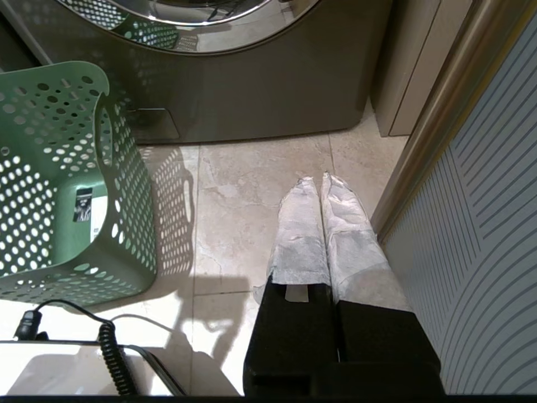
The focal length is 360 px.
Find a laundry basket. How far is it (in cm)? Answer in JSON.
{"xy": [14, 168], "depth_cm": 71.5}
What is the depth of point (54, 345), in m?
0.47
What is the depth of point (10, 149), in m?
0.71
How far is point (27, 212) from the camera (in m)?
0.73
